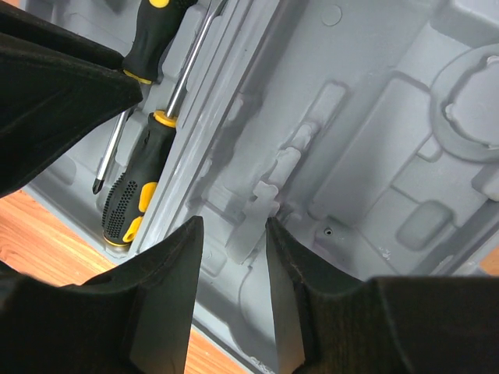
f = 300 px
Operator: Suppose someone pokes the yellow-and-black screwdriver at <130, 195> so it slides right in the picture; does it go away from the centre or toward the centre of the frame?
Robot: Toward the centre.
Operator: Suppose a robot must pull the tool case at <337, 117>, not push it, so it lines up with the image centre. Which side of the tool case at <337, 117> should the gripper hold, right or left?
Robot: Left.
